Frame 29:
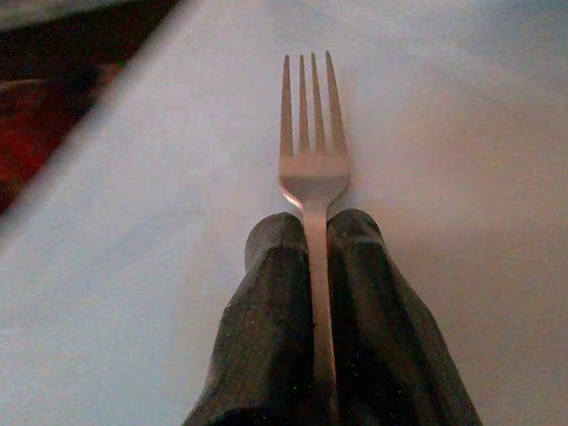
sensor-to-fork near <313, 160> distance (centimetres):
11.7
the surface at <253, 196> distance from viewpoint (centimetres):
12.2
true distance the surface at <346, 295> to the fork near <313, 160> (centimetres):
5.9
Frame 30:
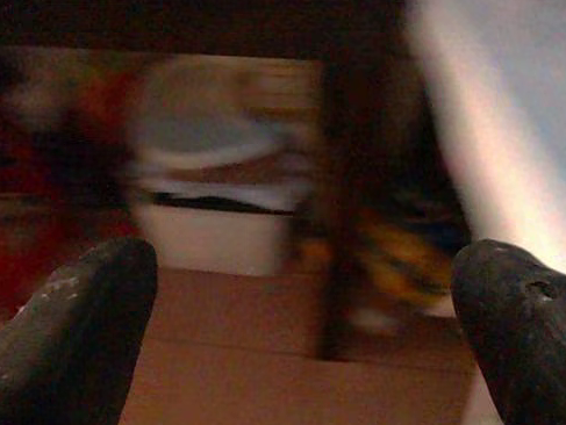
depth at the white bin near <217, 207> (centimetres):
90.5
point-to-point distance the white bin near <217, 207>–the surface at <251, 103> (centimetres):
23.8
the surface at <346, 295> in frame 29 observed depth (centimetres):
6.8
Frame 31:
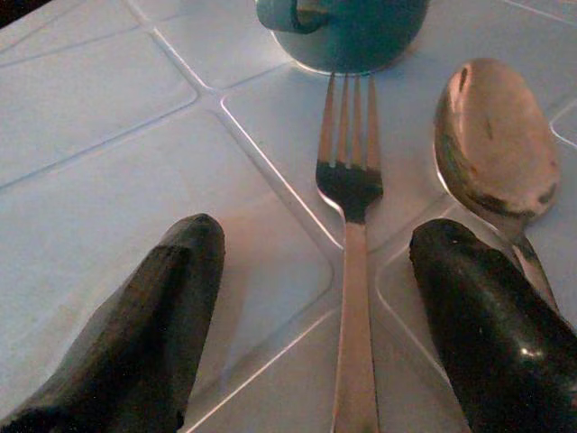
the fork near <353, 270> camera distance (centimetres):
10.1
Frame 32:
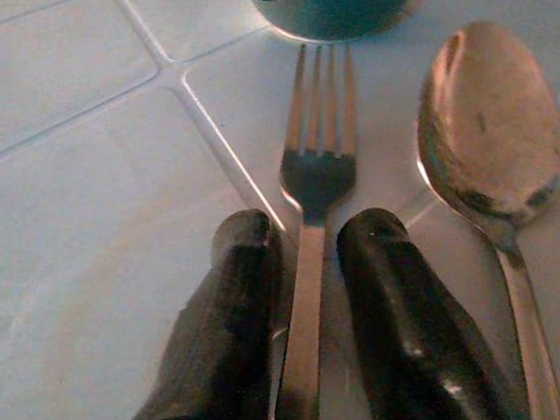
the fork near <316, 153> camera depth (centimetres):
11.9
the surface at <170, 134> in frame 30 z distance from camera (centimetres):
93.7
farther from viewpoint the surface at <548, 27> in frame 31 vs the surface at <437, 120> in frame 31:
surface at <548, 27> in frame 31
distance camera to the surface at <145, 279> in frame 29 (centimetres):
11.3
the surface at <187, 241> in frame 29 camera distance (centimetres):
11.8
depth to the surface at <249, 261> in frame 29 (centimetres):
8.6
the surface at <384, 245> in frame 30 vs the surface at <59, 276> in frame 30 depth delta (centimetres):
82.6
